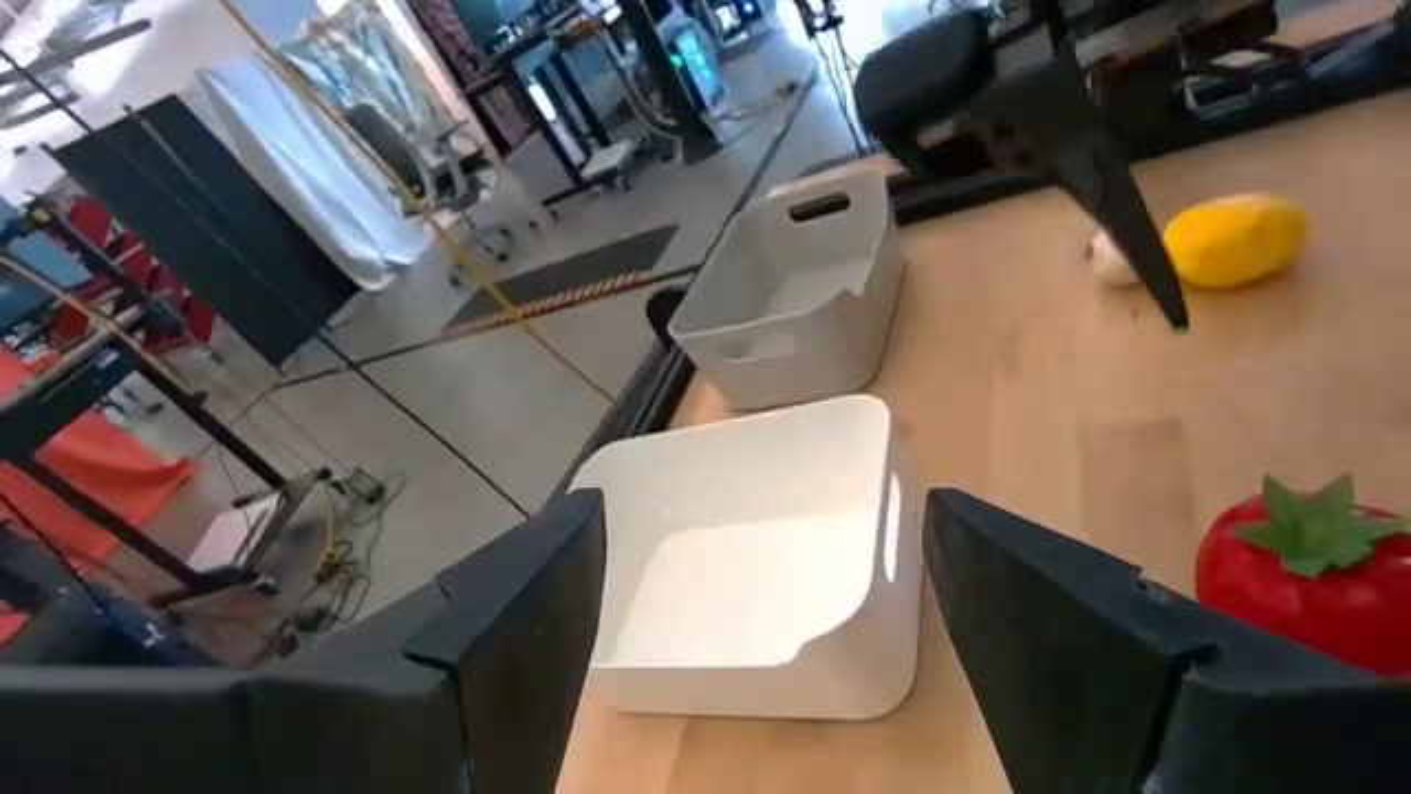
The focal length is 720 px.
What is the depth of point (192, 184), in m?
4.068
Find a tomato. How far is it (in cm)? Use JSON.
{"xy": [1339, 609], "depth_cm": 21.9}
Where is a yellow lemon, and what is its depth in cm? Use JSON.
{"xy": [1237, 239], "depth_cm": 38.7}
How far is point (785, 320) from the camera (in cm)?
45.8
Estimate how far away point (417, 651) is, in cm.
6.0
